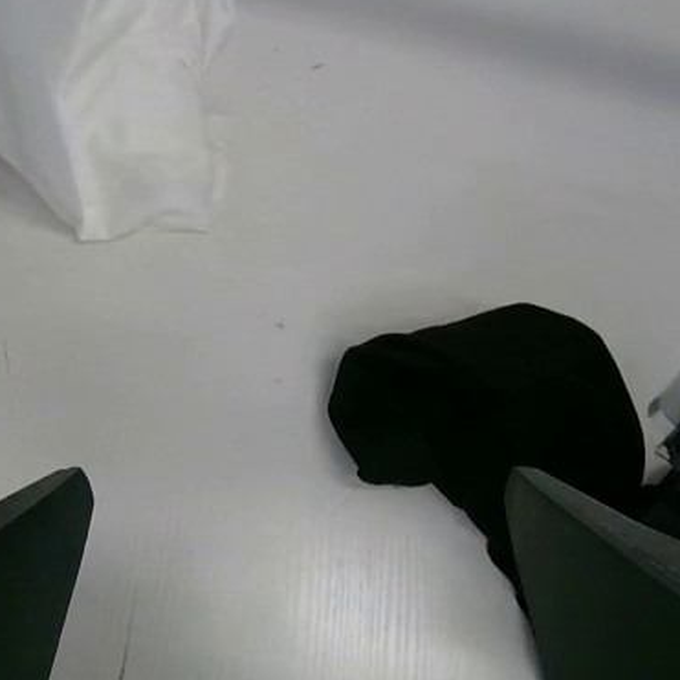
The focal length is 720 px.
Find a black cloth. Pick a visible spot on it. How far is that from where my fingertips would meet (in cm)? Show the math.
Where the fingertips would meet: at (296, 483), depth ≈ 14.9 cm
Black cloth: at (449, 405), depth ≈ 36.3 cm
Forward = object depth - fingertip depth = 36.3 - 14.9 = 21.4 cm
Right of the fingertips ≈ 7.5 cm
Down from the fingertips ≈ -1.4 cm
Total distance = √(forward² + right² + down²) = √(21.4² + 7.5² + (-1.4)²) = 22.7 cm
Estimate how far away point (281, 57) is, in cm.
46.4
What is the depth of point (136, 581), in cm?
36.8
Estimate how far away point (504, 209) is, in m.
0.456
